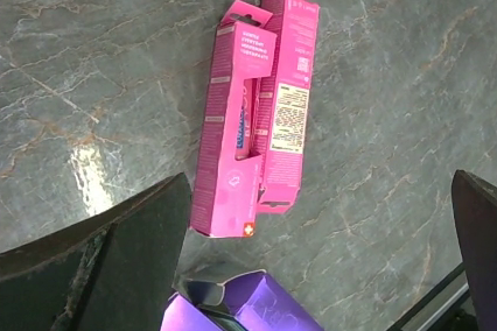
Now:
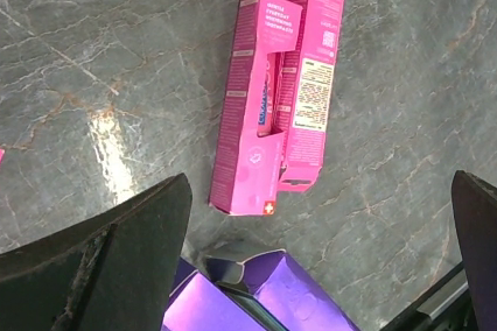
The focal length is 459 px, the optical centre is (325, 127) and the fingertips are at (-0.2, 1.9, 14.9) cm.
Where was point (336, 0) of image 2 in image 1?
[309, 27]
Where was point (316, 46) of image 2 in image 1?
[291, 71]
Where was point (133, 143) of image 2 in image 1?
[113, 170]
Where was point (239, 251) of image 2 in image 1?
[220, 273]
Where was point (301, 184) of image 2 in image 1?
[280, 206]
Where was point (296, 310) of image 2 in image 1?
out of view
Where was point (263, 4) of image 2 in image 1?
[238, 32]
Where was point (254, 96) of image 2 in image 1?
[231, 121]
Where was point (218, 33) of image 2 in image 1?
[196, 61]
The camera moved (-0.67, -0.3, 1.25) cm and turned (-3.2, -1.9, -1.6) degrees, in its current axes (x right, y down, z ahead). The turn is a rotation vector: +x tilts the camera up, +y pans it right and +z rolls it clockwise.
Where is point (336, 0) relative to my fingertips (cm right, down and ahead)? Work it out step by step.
Same point in image 1: (309, 27)
Lens distortion: small
Without the rotation = (309, 27) rotated by (3.2, 1.9, 1.6) degrees = (327, 0)
Shift in x = 327 - 336 = -9 px, too small to triangulate
Depth by eye ~ 36.7 cm
Right of the camera = (x - centre x) * depth / focal length = (336 - 325) * 36.7 / 459 = 0.9 cm
Down from the camera = (y - centre y) * depth / focal length = (0 - 127) * 36.7 / 459 = -10.2 cm
From the fingertips = (right, down, depth) - fingertips = (0.9, -10.2, 36.7) - (-0.2, 1.9, 14.9) = (1.1, -12.1, 21.8) cm
Would the fingertips close on that exact spot? no
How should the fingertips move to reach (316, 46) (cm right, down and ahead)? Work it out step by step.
Same point in image 1: (291, 71)
Lens distortion: small
Without the rotation = (291, 71) rotated by (3.2, 1.9, 1.6) degrees = (308, 44)
Shift in x = 308 - 316 = -8 px, too small to triangulate
Depth by eye ~ 35.6 cm
Right of the camera = (x - centre x) * depth / focal length = (316 - 325) * 35.6 / 459 = -0.7 cm
Down from the camera = (y - centre y) * depth / focal length = (46 - 127) * 35.6 / 459 = -6.3 cm
From the fingertips = (right, down, depth) - fingertips = (-0.7, -6.3, 35.6) - (-0.2, 1.9, 14.9) = (-0.5, -8.2, 20.7) cm
Would the fingertips close on that exact spot? no
